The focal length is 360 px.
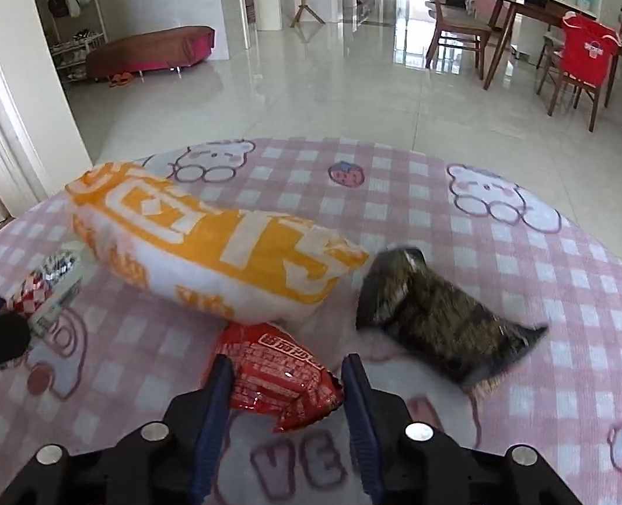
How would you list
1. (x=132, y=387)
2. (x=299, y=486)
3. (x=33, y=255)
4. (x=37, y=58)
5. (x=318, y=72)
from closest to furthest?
1. (x=299, y=486)
2. (x=132, y=387)
3. (x=33, y=255)
4. (x=37, y=58)
5. (x=318, y=72)

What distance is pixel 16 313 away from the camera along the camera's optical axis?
0.092 m

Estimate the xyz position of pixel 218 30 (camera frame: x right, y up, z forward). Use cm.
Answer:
(-70.2, 178.7, 241.4)

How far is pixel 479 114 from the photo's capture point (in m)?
1.826

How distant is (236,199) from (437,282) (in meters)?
0.118

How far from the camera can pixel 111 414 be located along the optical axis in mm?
113

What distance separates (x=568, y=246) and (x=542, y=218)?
2.5 cm

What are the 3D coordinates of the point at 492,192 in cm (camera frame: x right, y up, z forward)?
(11.2, 3.8, 20.1)

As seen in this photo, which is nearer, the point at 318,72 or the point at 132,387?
the point at 132,387

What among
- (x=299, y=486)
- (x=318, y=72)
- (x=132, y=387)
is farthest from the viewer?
(x=318, y=72)

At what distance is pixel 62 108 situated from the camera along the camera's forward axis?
4.112 feet

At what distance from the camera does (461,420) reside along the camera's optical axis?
112 mm

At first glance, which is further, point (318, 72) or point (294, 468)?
point (318, 72)

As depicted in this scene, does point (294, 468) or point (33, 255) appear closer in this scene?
point (294, 468)

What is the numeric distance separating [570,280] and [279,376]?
154mm

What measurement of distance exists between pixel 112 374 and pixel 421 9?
17.095ft

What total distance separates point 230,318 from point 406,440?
0.246ft

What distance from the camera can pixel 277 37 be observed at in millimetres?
3095

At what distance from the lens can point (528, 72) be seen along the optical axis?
2603mm

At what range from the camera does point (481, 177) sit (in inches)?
8.30

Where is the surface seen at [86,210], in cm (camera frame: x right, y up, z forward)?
(-9.0, 1.8, 12.4)

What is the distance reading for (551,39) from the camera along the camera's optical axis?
2205 mm

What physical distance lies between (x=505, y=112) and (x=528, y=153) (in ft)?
1.639
